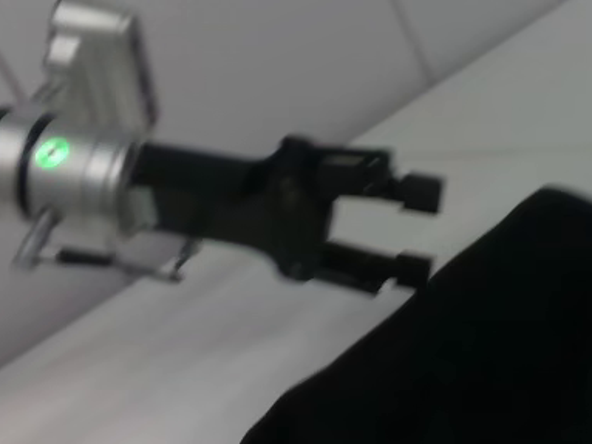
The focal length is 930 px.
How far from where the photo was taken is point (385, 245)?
63.2 cm

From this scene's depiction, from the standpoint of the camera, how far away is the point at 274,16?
93.9cm

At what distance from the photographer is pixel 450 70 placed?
3.418ft

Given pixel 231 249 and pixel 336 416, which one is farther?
pixel 231 249

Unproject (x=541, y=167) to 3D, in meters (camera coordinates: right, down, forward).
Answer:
(0.168, -0.037, 0.629)

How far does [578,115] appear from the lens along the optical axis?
2.275 feet

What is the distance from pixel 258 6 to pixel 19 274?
339 millimetres

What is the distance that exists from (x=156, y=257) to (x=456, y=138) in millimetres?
308

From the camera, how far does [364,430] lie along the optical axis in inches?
16.25

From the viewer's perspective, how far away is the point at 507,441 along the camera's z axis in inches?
14.19

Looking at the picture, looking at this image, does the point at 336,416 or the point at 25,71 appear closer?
the point at 336,416

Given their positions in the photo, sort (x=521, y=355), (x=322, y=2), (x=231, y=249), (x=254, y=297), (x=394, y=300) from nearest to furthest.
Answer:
1. (x=521, y=355)
2. (x=394, y=300)
3. (x=254, y=297)
4. (x=231, y=249)
5. (x=322, y=2)

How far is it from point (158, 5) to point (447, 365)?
1.864 feet

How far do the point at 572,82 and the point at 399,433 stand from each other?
0.475m

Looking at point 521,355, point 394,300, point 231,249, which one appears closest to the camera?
point 521,355

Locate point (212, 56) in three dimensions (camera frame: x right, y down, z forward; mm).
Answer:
(-81, -161, 914)

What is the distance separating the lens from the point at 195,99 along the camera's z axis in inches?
35.84

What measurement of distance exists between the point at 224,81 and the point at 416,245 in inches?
15.04

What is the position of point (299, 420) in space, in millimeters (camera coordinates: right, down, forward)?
(2, 92, 443)

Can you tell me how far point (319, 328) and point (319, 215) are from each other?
4.93 inches

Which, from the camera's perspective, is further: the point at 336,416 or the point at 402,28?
the point at 402,28

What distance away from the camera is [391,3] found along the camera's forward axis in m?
0.999

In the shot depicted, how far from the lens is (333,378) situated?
46.7 centimetres
